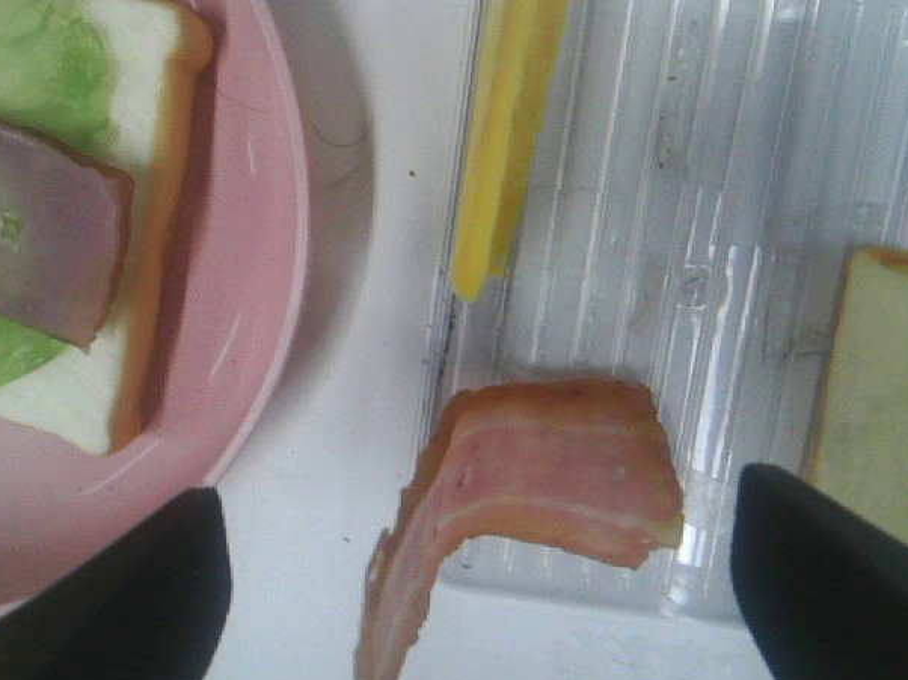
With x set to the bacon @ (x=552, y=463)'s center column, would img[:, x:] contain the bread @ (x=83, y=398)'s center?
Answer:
No.
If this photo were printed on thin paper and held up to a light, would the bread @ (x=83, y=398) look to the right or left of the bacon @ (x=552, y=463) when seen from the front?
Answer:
Left.
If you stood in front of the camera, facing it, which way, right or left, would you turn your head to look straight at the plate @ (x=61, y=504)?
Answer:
Right.
